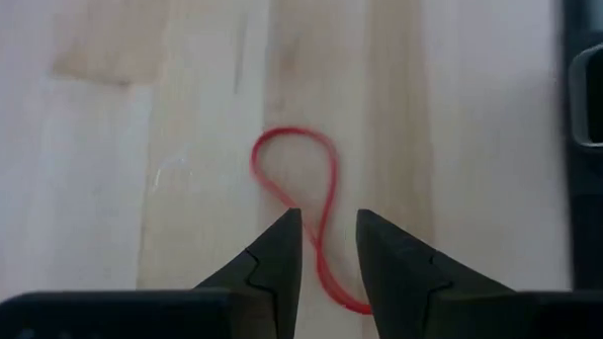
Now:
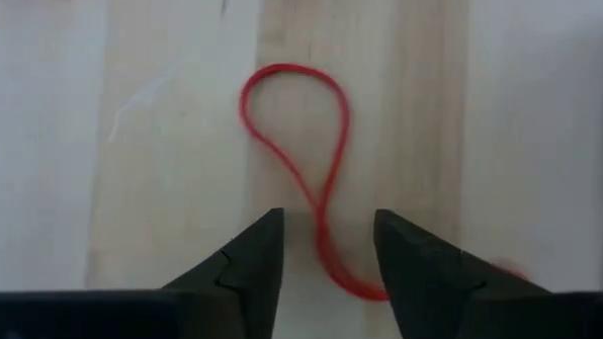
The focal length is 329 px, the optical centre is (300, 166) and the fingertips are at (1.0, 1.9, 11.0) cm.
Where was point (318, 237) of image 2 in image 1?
[318, 265]
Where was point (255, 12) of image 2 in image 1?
[260, 90]
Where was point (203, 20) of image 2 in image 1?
[222, 99]
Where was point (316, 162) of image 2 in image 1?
[313, 205]
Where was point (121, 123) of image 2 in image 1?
[161, 178]
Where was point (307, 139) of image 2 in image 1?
[305, 185]
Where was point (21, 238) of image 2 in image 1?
[84, 271]
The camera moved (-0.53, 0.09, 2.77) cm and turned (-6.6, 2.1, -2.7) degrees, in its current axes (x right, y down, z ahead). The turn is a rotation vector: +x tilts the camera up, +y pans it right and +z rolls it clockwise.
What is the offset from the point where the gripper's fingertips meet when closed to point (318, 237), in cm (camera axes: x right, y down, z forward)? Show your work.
Same point in image 1: (318, 265)
Lens distortion: small
Without the rotation = (318, 265) rotated by (6.6, -2.1, 2.7) degrees = (302, 225)
Parallax in x = 302 - 318 = -16 px
Pixels from centre = 302 - 300 = 2 px
Depth = (focal length * move right - pixels from centre * move ahead) / parallax = (329 * (-0.53) - 2 * 2.77) / (-16) = (-174.37 - 5.54) / (-16) = -179.91 / (-16) = 11.2 cm
Right of the camera = (x - centre x) * depth / focal length = (318 - 300) * 11.2 / 329 = 0.6 cm
Down from the camera = (y - centre y) * depth / focal length = (237 - 166) * 11.2 / 329 = 2.4 cm
From the fingertips = (right, down, depth) - fingertips = (0.6, 2.4, 11.2) - (1.0, 1.9, 11.0) = (-0.4, 0.5, 0.2) cm
Between the fingers? yes
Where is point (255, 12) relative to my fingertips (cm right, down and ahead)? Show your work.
Same point in image 1: (260, 90)
Lens distortion: small
Without the rotation = (260, 90) rotated by (6.6, -2.1, 2.7) degrees = (251, 46)
Parallax in y = 46 - 12 = 34 px
Pixels from centre = 46 - 166 = -120 px
Depth = (focal length * move down - pixels from centre * move ahead) / parallax = (329 * 0.09 - (-120) * 2.77) / 34 = (29.61 - (-332.4)) / 34 = 362.01 / 34 = 10.6 cm
Right of the camera = (x - centre x) * depth / focal length = (255 - 300) * 10.6 / 329 = -1.4 cm
Down from the camera = (y - centre y) * depth / focal length = (12 - 166) * 10.6 / 329 = -5.0 cm
From the fingertips = (right, down, depth) - fingertips = (-1.4, -5.0, 10.6) - (1.0, 1.9, 11.0) = (-2.4, -6.9, -0.4) cm
Between the fingers? no
